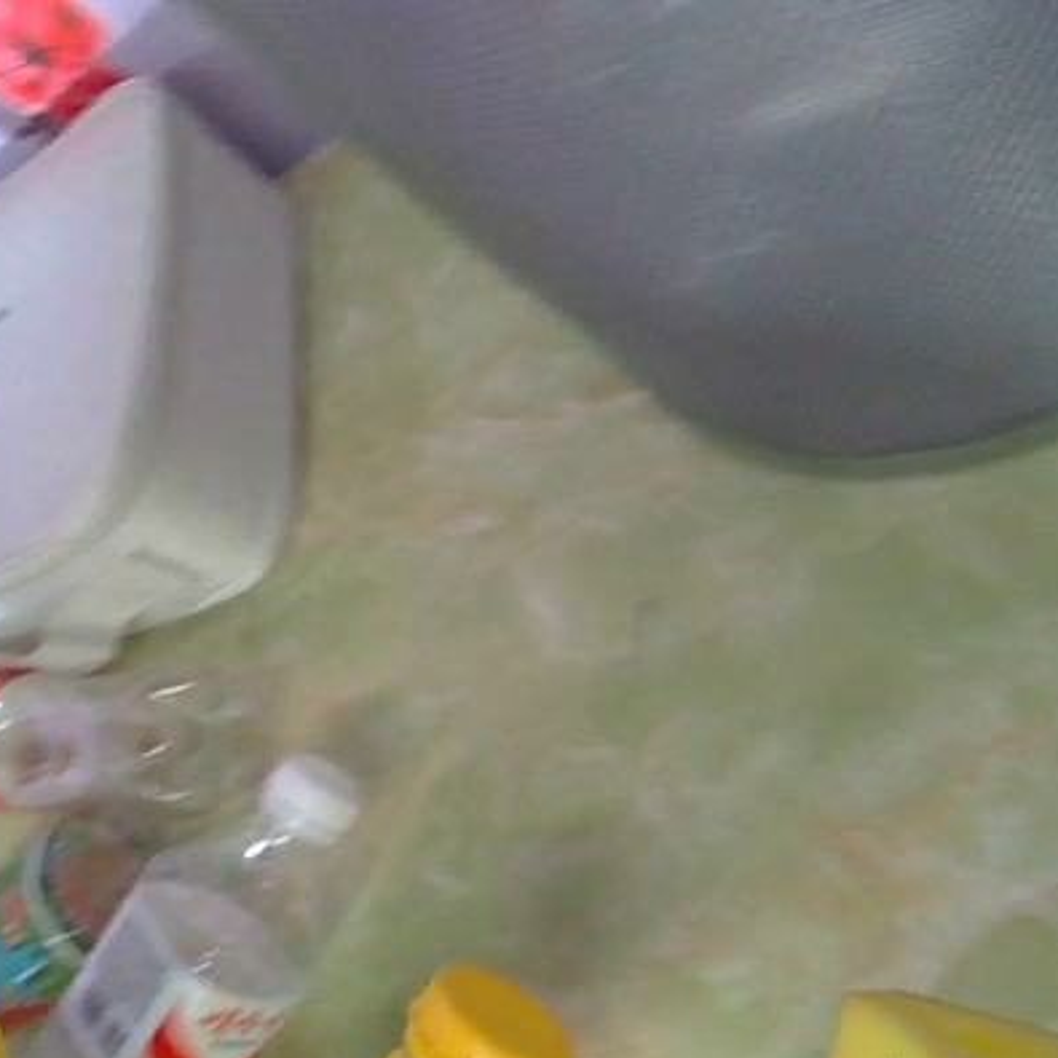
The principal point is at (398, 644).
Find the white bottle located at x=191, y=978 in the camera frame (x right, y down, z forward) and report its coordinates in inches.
-2.6, 4.3, 13.3
